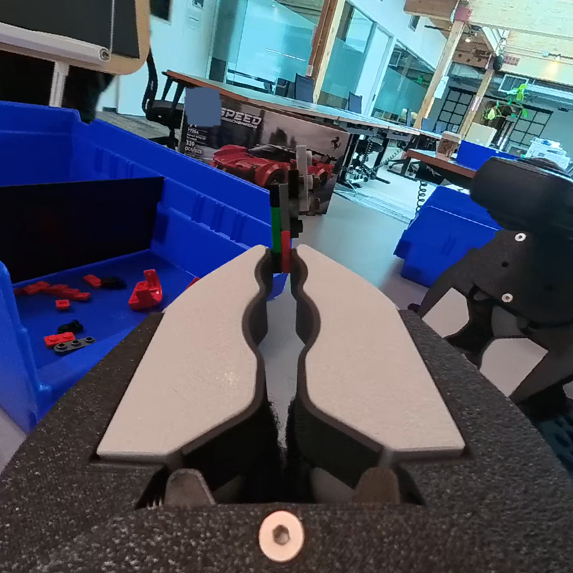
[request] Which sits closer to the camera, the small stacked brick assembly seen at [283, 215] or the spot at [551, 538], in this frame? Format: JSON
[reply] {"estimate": "spot at [551, 538]"}
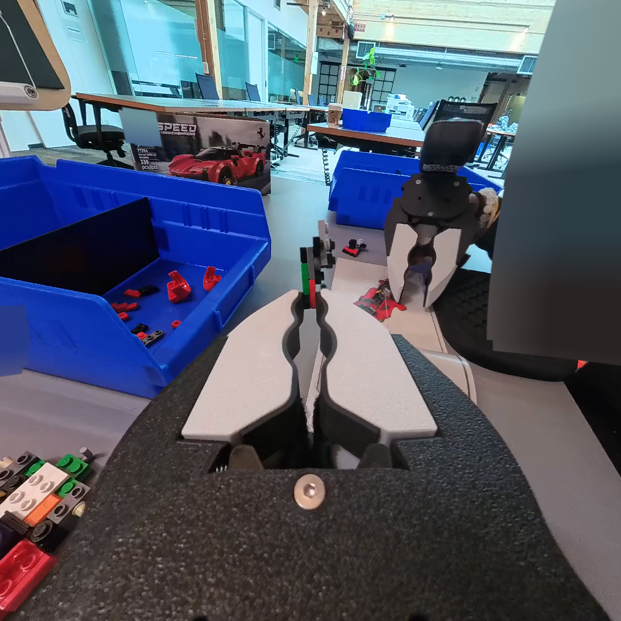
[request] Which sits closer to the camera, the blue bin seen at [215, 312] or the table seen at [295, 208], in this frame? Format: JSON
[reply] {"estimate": "blue bin"}
